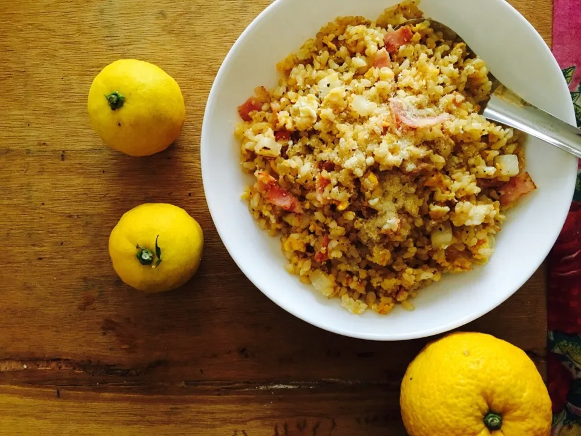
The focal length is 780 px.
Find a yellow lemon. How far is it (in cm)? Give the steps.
Location: (136, 108)
Opposite edges: (98, 74), (173, 140)
Span in pixels = √((173 − 98)² + (140 − 74)²) = 100 px
Physical span ≈ 5.7 cm
Distance = focal length × physical span / span in pixels = 780 × 5.7 / 100 = 44.5 cm
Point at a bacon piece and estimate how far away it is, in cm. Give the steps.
Location: (412, 118)
Opposite edges: (390, 109), (448, 118)
Span in pixels = √((448 − 390)² + (118 − 109)²) = 59 px
Physical span ≈ 3.2 cm
Distance = focal length × physical span / span in pixels = 780 × 3.2 / 59 = 42.3 cm
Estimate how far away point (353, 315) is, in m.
0.441
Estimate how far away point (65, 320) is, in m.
0.495
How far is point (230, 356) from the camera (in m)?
0.486
